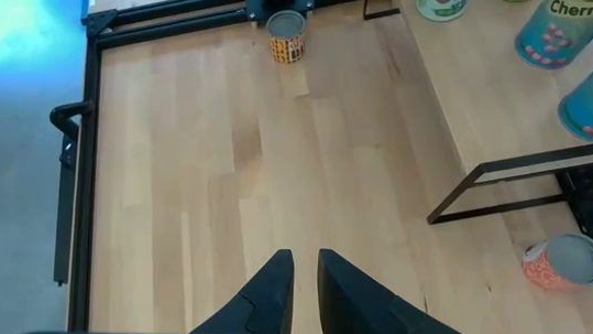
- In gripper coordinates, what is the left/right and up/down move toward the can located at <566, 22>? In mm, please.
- Move 293 mm right and 105 mm up.
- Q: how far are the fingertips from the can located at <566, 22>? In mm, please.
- Around 437 mm, I'd say.
